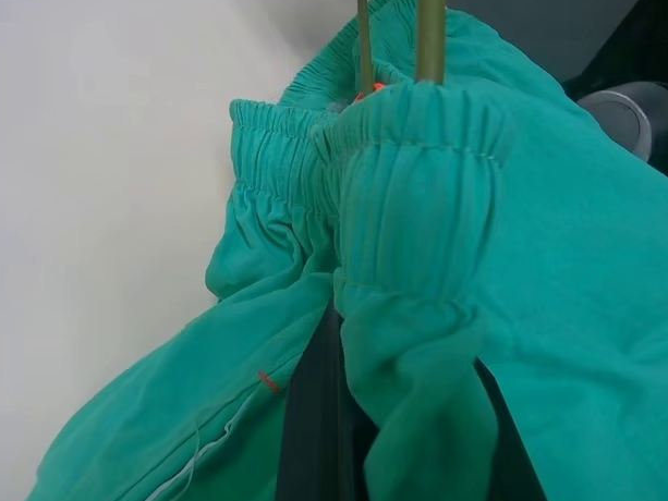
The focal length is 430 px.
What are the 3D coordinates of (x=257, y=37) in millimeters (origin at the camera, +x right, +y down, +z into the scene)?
(-47, -132, 263)

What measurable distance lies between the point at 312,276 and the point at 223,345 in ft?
0.09

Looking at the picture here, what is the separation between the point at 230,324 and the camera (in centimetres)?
10.5

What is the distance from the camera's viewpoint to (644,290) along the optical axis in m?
0.10

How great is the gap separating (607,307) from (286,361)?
7.9 centimetres

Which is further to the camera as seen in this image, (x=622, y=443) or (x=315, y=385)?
(x=622, y=443)

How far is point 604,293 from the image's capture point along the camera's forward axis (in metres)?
0.10

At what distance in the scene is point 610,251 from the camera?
0.11 metres

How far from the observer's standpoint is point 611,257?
10.7cm

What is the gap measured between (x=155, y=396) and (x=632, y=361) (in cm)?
11.2

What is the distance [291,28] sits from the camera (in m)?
0.27

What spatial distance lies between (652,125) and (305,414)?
0.36 m

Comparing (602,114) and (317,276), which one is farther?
(602,114)

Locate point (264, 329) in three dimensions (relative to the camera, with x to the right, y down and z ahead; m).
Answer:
(-0.017, 0.019, 0.104)

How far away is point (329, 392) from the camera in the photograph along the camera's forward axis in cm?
6.1

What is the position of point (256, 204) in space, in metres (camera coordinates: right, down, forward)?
(-0.024, -0.014, 0.131)

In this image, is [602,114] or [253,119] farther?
[602,114]

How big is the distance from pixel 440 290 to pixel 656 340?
0.08m

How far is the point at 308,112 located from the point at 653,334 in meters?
0.11

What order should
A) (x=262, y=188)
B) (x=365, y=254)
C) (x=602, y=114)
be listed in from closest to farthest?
(x=365, y=254) → (x=262, y=188) → (x=602, y=114)

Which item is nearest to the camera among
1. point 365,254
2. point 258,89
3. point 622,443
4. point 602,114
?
point 365,254

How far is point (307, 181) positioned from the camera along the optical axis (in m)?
0.12

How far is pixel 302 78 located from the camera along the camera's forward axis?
0.493ft
